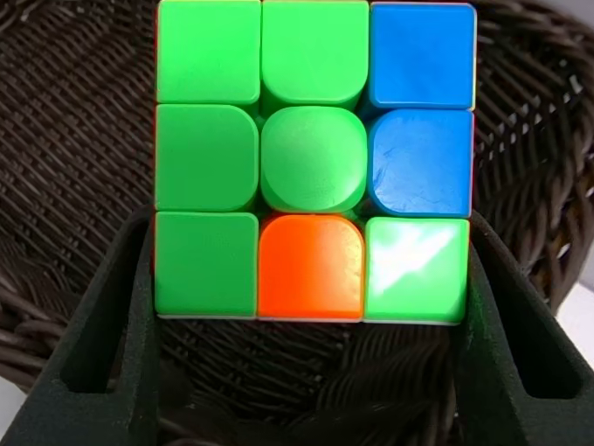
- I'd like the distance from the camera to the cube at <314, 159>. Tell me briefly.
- Along the camera's viewing axis, the cube at <314, 159> is 4.3 inches out.
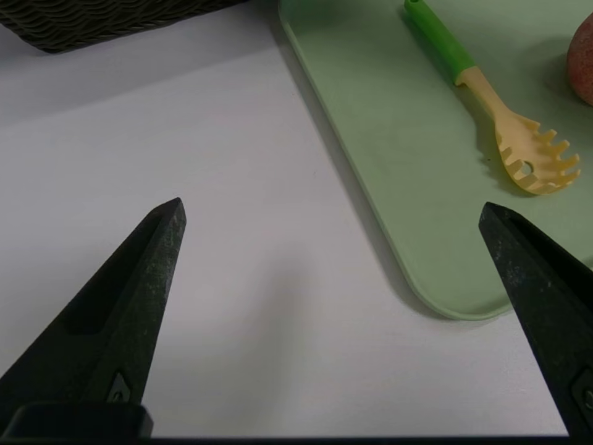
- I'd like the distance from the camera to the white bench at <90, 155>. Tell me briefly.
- Along the camera's viewing axis, the white bench at <90, 155> is 10.0 inches out.
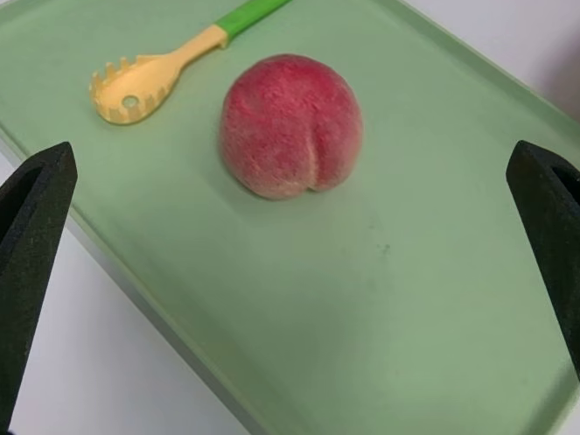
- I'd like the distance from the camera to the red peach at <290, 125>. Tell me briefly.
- Along the camera's viewing axis, the red peach at <290, 125> is 10.2 inches out.
